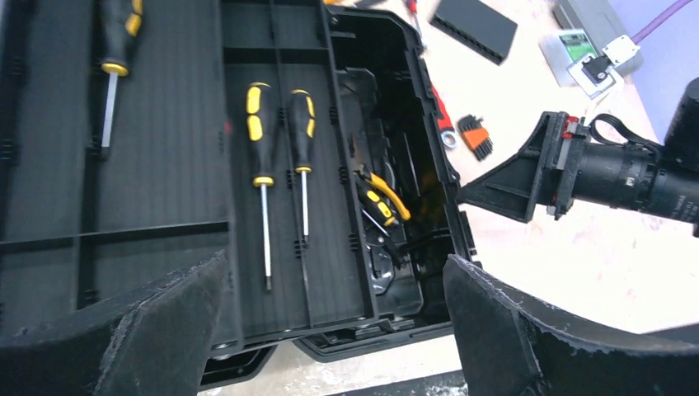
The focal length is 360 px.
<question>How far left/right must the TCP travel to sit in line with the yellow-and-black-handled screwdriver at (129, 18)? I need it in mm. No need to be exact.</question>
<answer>Left by 175 mm.</answer>
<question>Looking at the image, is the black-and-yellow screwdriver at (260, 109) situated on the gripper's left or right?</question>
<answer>Left.</answer>
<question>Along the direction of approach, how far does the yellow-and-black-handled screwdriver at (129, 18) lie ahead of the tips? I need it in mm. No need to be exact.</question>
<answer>~221 mm.</answer>
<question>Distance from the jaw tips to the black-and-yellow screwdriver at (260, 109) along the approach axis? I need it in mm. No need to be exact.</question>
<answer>~207 mm.</answer>
